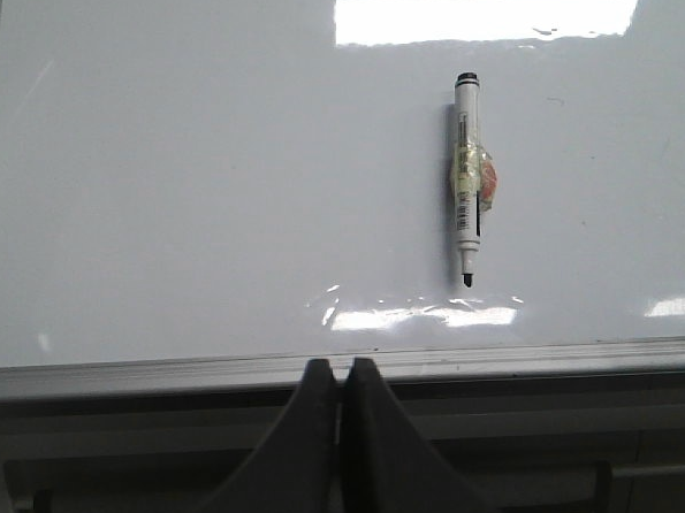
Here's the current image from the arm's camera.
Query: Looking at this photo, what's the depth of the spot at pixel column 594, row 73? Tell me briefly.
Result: That's 39.0 cm.
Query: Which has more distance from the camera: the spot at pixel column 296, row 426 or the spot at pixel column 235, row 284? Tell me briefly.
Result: It's the spot at pixel column 235, row 284.
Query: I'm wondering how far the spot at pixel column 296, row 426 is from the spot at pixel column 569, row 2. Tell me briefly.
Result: Around 41.0 cm.
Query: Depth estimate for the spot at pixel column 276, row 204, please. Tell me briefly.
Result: The depth is 35.8 cm.
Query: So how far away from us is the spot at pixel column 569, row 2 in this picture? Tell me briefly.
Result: The camera is 40.0 cm from the spot at pixel column 569, row 2.
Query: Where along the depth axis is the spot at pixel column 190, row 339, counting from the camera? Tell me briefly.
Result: Roughly 33.9 cm.
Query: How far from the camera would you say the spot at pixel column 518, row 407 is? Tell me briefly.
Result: About 36.5 cm.
